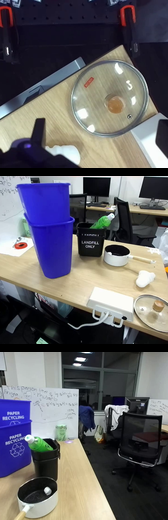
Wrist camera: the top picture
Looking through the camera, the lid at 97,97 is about 0.466 metres away.
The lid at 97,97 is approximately 0.178 metres in width.
